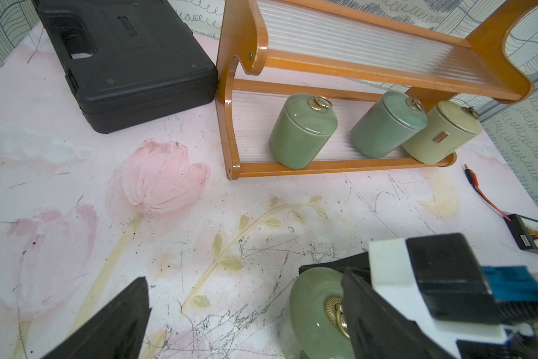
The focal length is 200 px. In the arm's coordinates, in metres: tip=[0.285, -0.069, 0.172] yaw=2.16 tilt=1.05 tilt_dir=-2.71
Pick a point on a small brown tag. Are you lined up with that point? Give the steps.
Small brown tag: at (443, 135)
Where the gripper would land if lowered straight down: (210, 301)
Error right in the image ~ 0.376 m
Error up in the image ~ 0.236 m
Image right, in the arm's axes = (cos(yaw), sin(yaw)) = (cos(2.16), sin(2.16)) = (-0.556, 0.831)
Image up, in the arm's axes = (-sin(yaw), cos(yaw)) = (-0.831, -0.556)
Move = error right * image right + error up * image up = 0.376 * (-0.556, 0.831) + 0.236 * (-0.831, -0.556) = (-0.405, 0.181) m
New position = tip + move = (0.285, -0.069) + (-0.405, 0.181) = (-0.120, 0.112) m
Distance to move = sqrt((-0.405)**2 + 0.181**2) = 0.444 m
Lined up (within 0.02 m)? 0.444 >= 0.02, so no
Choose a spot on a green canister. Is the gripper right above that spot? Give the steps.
Green canister: at (305, 125)
Where the gripper would land if lowered straight down: (210, 301)
Error right in the image ~ 0.088 m
Error up in the image ~ 0.171 m
Image right, in the arm's axes = (cos(yaw), sin(yaw)) = (cos(2.16), sin(2.16)) = (-0.556, 0.831)
Image up, in the arm's axes = (-sin(yaw), cos(yaw)) = (-0.831, -0.556)
Move = error right * image right + error up * image up = 0.088 * (-0.556, 0.831) + 0.171 * (-0.831, -0.556) = (-0.191, -0.022) m
New position = tip + move = (0.285, -0.069) + (-0.191, -0.022) = (0.094, -0.091) m
Distance to move = sqrt((-0.191)**2 + (-0.022)**2) = 0.192 m
Lined up (within 0.02 m)? 0.192 >= 0.02, so no
